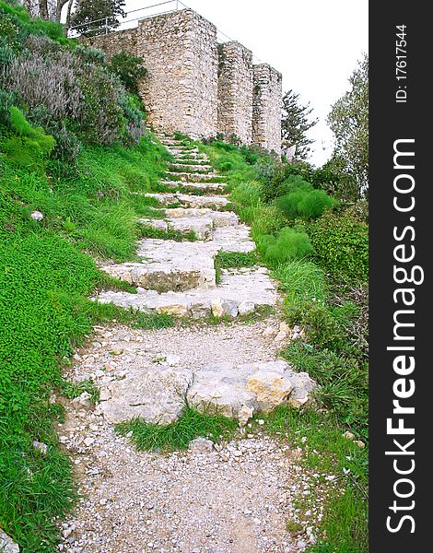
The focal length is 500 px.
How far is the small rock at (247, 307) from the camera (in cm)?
502.7
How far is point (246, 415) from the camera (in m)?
3.352
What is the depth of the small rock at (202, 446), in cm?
314.6
